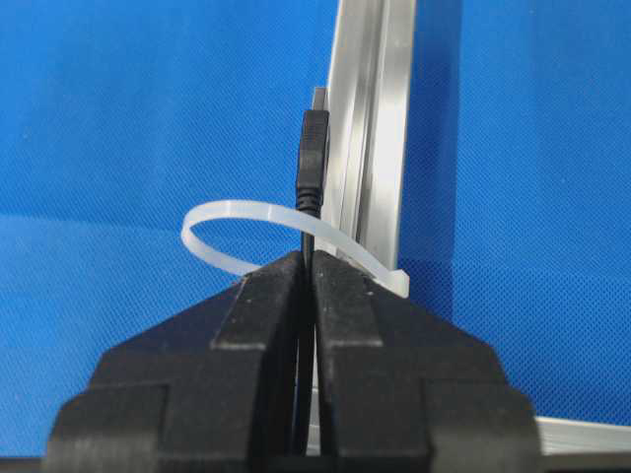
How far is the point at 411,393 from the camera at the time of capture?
0.238 ft

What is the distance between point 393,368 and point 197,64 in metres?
0.22

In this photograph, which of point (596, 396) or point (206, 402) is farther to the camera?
point (596, 396)

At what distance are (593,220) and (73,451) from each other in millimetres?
216

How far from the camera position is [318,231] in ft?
0.55

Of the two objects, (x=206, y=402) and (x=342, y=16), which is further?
(x=342, y=16)

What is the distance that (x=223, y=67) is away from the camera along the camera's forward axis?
0.881 ft

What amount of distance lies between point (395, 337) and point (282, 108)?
187 millimetres

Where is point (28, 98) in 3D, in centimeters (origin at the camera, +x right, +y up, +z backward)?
(-11.7, 6.1, -26.3)

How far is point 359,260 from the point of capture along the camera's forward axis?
0.17 m

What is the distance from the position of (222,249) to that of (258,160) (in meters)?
0.04

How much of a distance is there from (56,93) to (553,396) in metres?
0.22

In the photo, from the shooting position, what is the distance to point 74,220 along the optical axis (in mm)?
239

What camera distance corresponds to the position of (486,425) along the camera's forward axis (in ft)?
0.22

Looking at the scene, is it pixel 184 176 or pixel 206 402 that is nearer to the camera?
pixel 206 402

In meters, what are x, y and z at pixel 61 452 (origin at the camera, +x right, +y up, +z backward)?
(-0.025, -0.021, -0.064)

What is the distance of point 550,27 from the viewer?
275 millimetres

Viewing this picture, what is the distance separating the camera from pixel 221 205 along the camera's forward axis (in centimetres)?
15.2

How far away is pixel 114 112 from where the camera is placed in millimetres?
259

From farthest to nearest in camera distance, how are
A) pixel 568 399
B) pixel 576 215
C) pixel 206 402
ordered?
pixel 576 215 > pixel 568 399 > pixel 206 402

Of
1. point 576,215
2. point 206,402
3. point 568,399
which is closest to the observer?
point 206,402

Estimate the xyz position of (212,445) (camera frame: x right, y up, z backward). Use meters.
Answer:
(-0.010, -0.020, -0.064)
